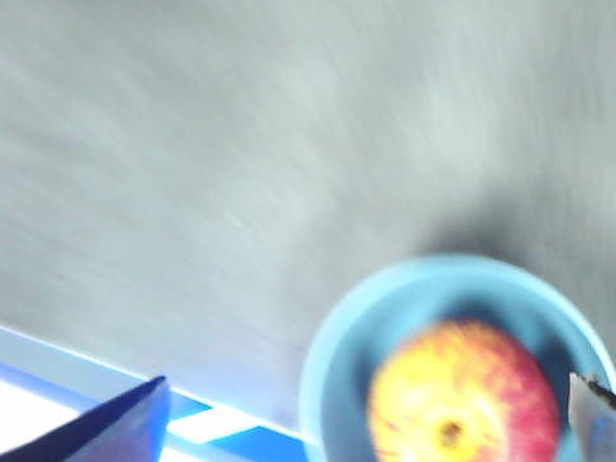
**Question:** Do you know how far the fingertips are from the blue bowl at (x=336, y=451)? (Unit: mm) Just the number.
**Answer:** 117

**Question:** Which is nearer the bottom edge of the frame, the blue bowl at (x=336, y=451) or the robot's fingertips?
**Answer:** the blue bowl at (x=336, y=451)

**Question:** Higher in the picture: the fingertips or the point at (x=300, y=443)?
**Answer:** the fingertips

